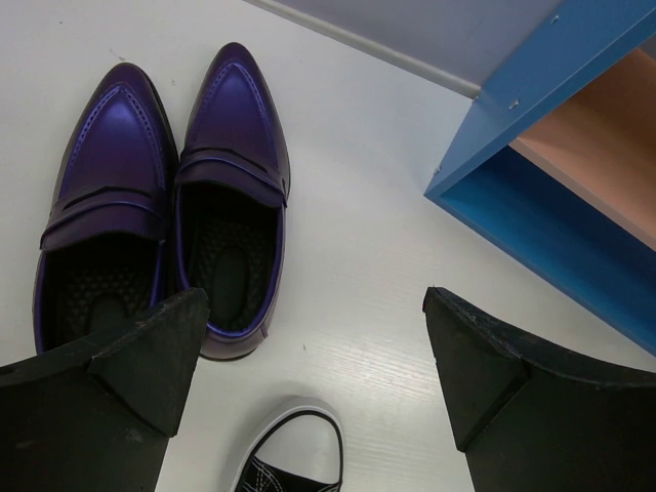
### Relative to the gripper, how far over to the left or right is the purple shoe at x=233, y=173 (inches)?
left: 2.7

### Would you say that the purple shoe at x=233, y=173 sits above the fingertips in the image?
yes

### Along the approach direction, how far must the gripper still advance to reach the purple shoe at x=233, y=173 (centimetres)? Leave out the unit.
15.8

